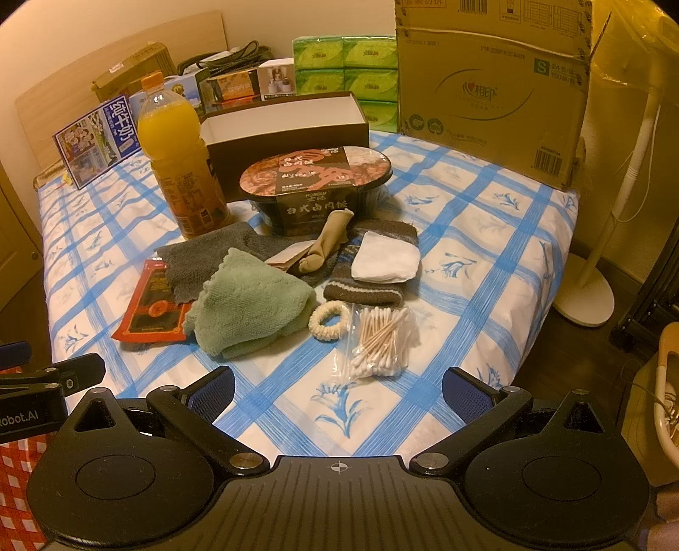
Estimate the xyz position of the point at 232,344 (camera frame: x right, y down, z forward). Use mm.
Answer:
(-107, 52, 306)

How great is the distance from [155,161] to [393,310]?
366 millimetres

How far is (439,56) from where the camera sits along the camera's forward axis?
1.581 ft

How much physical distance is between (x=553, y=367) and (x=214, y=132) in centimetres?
114.9

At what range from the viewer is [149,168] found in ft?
2.376

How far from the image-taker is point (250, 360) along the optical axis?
0.324m

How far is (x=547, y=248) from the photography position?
0.398 meters

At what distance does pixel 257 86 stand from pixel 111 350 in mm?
841

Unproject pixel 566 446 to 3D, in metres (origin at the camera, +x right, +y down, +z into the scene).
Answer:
(0.052, 0.035, 0.052)

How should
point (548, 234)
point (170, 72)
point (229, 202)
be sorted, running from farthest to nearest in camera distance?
point (170, 72) → point (229, 202) → point (548, 234)

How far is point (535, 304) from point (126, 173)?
3.362 feet

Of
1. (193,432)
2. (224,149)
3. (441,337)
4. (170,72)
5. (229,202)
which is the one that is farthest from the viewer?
(170,72)

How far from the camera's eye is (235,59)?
50.14 inches

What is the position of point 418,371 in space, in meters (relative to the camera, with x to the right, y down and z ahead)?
(0.079, 0.077, 0.302)

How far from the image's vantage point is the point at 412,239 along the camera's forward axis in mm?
401

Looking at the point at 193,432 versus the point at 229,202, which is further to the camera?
the point at 229,202

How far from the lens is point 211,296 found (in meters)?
0.277

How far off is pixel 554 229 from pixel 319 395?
0.446 m

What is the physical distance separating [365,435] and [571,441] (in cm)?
23.0

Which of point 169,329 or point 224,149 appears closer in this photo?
point 169,329

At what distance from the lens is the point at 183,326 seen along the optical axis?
322 mm

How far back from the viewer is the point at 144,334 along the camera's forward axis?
1.114ft
